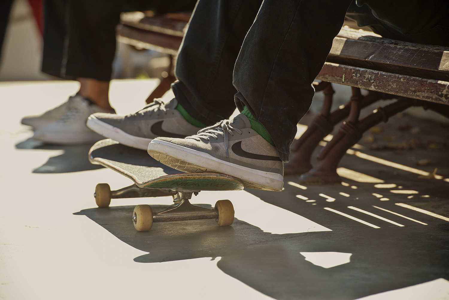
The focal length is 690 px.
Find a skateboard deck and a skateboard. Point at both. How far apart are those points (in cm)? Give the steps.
Skateboard deck: at (156, 170), depth ≈ 145.5 cm
Skateboard: at (160, 186), depth ≈ 136.5 cm
Offset across the image ≈ 3.4 cm
Depth offset = 145.5 - 136.5 = 9.0 cm
Distance = √(offset across the image² + depth offset²) = √(3.4² + 9.0²) = 9.6 cm
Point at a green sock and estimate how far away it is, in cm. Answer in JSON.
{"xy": [257, 126], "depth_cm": 140.7}
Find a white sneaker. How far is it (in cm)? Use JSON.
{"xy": [225, 154], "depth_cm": 137.9}
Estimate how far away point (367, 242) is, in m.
1.35
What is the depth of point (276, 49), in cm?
134.1
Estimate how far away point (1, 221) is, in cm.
142.3
